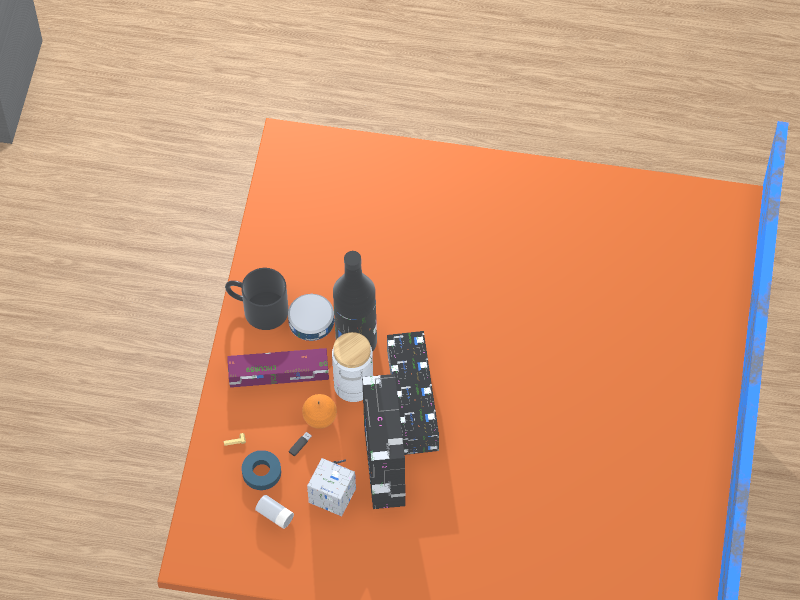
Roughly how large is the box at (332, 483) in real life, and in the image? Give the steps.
Physical span ≈ 8.2 cm
Opposite edges: (322, 507), (340, 466)
Span in pixels = √((340 − 322)² + (507 − 466)²) = 45 px
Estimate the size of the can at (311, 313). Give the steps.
Physical span ≈ 8.8 cm
Opposite edges: (311, 294), (311, 340)
Span in pixels = 340 − 294 = 46 px
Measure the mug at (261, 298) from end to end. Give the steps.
Physical span ≈ 11.3 cm
Opposite edges: (250, 272), (274, 328)
Span in pixels = √((274 − 250)² + (328 − 272)²) = 61 px
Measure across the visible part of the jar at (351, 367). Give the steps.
Physical span ≈ 7.0 cm
Opposite edges: (333, 367), (372, 367)
Span in pixels = 372 − 333 = 39 px
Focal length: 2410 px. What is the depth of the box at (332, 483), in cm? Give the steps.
Distance = focal length × physical span ÷ span in pixels = 2410 × 8.2 ÷ 45 = 439.2 cm
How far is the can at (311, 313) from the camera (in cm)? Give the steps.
Distance = focal length × physical span ÷ span in pixels = 2410 × 8.8 ÷ 46 = 461.0 cm
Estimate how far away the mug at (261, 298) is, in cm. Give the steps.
Distance = focal length × physical span ÷ span in pixels = 2410 × 11.3 ÷ 61 = 446.4 cm
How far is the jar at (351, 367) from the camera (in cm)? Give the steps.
Distance = focal length × physical span ÷ span in pixels = 2410 × 7.0 ÷ 39 = 432.6 cm
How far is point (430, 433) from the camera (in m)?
4.282
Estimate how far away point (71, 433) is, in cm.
540.2
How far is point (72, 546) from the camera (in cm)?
526.6
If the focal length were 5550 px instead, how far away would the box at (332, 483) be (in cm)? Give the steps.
Distance = focal length × physical span ÷ span in pixels = 5550 × 8.2 ÷ 45 = 1011.3 cm
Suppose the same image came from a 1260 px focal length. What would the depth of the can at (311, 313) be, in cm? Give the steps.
Distance = focal length × physical span ÷ span in pixels = 1260 × 8.8 ÷ 46 = 241.0 cm
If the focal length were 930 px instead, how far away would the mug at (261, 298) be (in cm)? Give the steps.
Distance = focal length × physical span ÷ span in pixels = 930 × 11.3 ÷ 61 = 172.3 cm
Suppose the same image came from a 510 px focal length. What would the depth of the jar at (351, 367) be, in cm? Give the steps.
Distance = focal length × physical span ÷ span in pixels = 510 × 7.0 ÷ 39 = 91.5 cm
